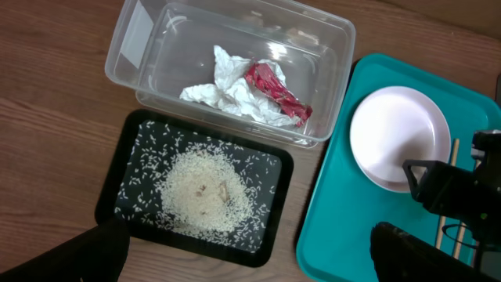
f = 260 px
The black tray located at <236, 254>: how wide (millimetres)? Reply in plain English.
Looks like 200 millimetres.
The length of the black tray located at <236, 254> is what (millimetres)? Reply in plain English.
About 287 millimetres, I think.
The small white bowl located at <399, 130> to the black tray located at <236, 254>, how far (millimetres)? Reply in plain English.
They're about 365 millimetres apart.
